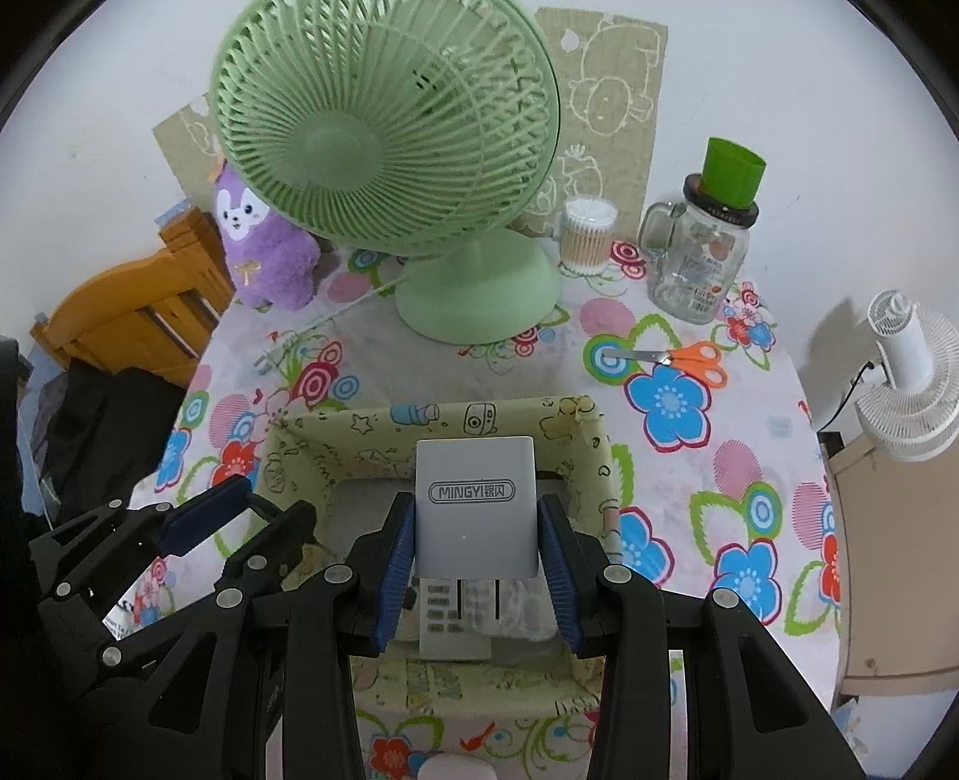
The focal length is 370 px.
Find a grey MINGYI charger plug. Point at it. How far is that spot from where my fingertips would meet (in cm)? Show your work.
Where the fingertips would meet: at (479, 512), depth ≈ 12.9 cm
Grey MINGYI charger plug: at (475, 480), depth ≈ 11.4 cm
Ahead = object depth - fingertip depth = 11.4 - 12.9 = -1.5 cm
Right of the fingertips ≈ -0.2 cm
Down from the fingertips ≈ -1.5 cm
Distance = √(ahead² + right² + down²) = √((-1.5)² + (-0.2)² + (-1.5)²) = 2.1 cm
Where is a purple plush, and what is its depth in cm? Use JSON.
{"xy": [263, 246], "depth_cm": 32.4}
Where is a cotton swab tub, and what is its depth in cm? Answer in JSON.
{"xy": [587, 237], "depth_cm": 33.1}
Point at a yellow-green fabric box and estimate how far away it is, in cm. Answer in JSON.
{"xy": [371, 429], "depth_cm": 20.3}
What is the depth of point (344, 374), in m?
0.340
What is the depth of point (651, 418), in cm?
28.6
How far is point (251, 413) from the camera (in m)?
0.331
